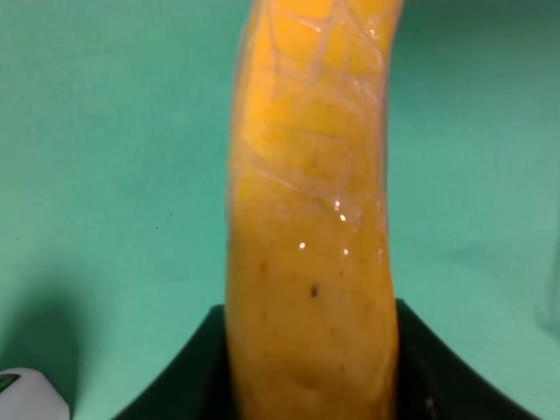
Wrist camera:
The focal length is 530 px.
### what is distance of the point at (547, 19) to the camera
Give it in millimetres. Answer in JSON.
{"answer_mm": 287}

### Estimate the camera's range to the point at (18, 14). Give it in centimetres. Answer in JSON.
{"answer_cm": 30.2}

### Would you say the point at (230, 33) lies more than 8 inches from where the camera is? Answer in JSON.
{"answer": true}

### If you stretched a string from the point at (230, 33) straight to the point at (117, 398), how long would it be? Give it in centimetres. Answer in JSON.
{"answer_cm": 22.8}

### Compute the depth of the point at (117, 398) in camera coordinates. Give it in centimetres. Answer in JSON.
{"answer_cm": 33.1}

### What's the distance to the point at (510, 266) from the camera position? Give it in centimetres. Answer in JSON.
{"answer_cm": 30.6}

